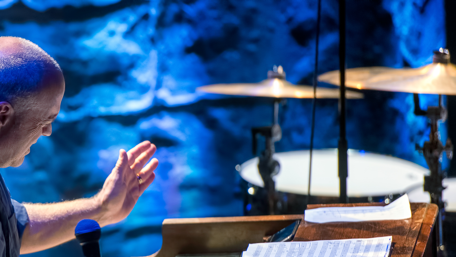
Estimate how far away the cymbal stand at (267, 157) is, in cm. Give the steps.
Endpoints: (275, 98), (274, 214)
True span ≈ 35.0 cm
Apparent span = √((275 − 274)² + (214 − 98)²) = 116 px
Focal length ≈ 3110 px
Distance from the camera = focal length × true span / apparent span = 3110 × 35.0 / 116 = 938.4 cm
